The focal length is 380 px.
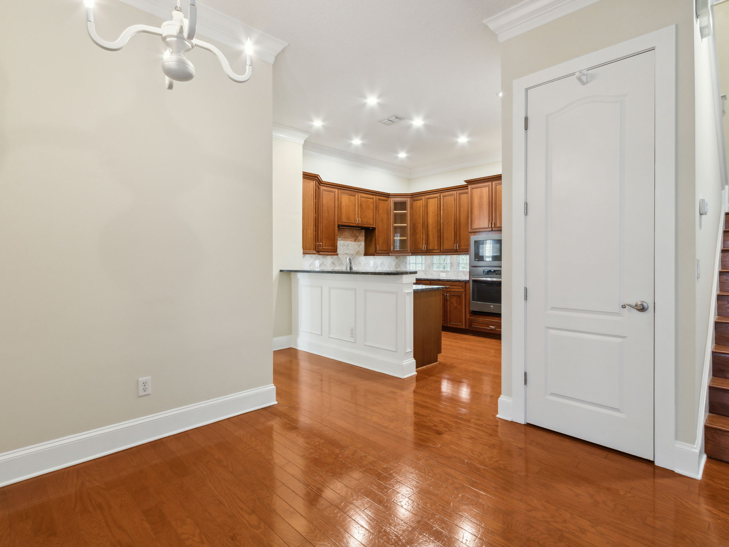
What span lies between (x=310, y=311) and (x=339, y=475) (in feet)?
9.73

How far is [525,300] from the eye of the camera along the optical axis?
8.74ft

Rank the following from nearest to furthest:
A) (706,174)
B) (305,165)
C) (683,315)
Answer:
(683,315), (706,174), (305,165)

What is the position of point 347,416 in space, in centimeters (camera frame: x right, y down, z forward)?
(-13, 107, 289)

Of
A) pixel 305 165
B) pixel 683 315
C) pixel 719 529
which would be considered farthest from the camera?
pixel 305 165

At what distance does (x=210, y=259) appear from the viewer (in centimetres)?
280

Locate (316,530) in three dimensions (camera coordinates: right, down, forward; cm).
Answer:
(-21, 110, 166)

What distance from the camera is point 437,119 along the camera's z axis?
4771 millimetres

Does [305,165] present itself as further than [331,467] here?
Yes

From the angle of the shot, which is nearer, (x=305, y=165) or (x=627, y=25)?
(x=627, y=25)

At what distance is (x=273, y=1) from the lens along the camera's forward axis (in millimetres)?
2624

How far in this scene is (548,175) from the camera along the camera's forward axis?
2.54 m

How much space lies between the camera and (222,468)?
2.18 meters

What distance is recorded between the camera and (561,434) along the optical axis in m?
2.52

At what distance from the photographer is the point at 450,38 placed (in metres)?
3.04

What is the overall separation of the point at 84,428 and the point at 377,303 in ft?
8.42

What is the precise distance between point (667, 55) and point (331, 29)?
2210 mm

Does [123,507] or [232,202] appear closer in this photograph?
[123,507]

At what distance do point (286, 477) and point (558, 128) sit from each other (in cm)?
269

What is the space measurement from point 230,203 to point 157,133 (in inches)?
24.7

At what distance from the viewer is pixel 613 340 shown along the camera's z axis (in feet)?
7.46

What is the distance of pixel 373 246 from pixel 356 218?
2.45ft

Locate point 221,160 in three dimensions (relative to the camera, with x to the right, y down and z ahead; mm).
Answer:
(-1044, -827, 2849)
